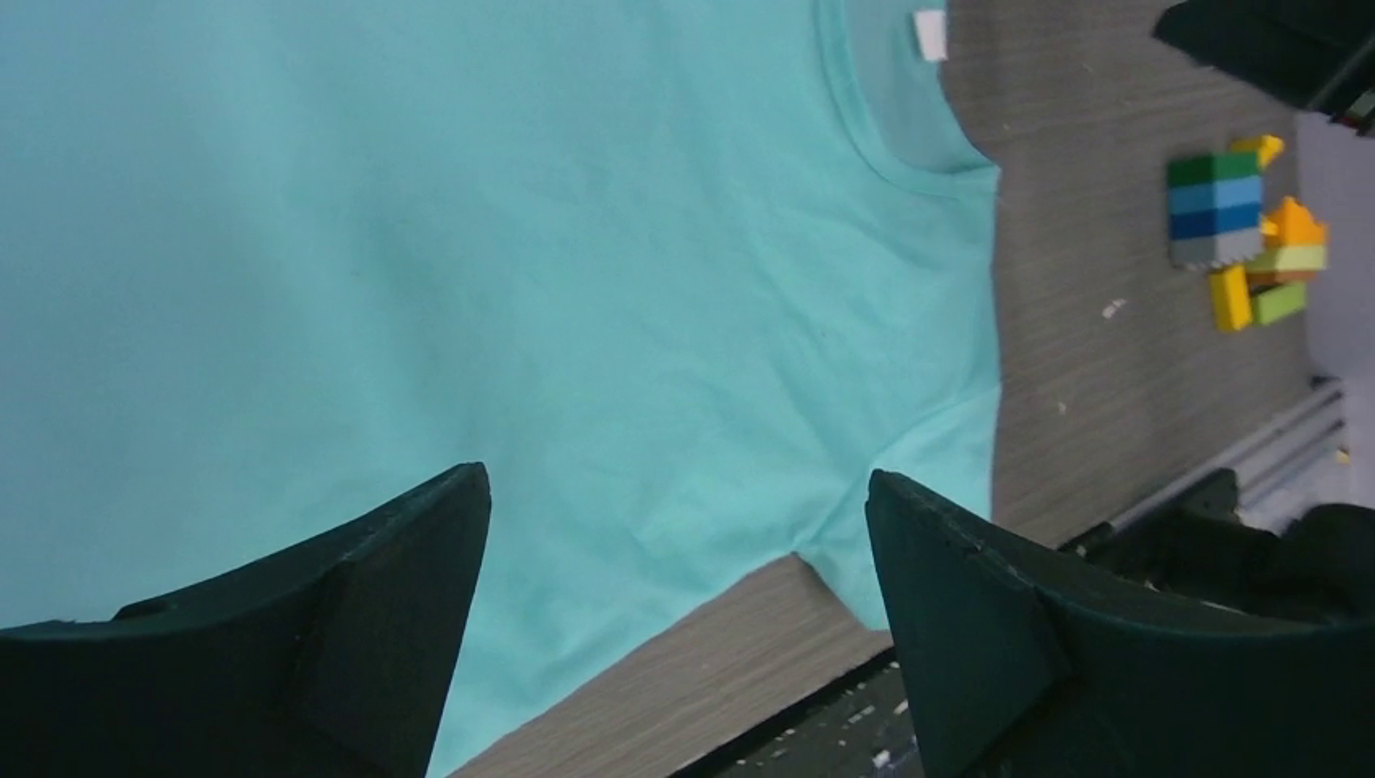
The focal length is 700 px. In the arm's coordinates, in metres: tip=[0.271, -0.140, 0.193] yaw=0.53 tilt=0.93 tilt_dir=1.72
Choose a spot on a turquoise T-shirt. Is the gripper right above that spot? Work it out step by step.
Turquoise T-shirt: pixel (532, 235)
Spot straight below the gripper: (497, 422)
Error right in the picture ≈ 0.016 m
Error up in the picture ≈ 0.082 m
Picture right, in the arm's axes = (cos(yaw), sin(yaw)) = (cos(0.53), sin(0.53)) = (0.863, 0.506)
Picture up, in the arm's axes = (-sin(yaw), cos(yaw)) = (-0.506, 0.863)
Move = error right × picture right + error up × picture up = 0.016 × (0.863, 0.506) + 0.082 × (-0.506, 0.863) = (-0.028, 0.079) m
Goal = tip + move = (0.271, -0.140) + (-0.028, 0.079) = (0.243, -0.061) m
Length of the move = √((-0.028)² + 0.079²) = 0.084 m
Lined up (within 0.02 m)? 0.084 ≥ 0.02, so no
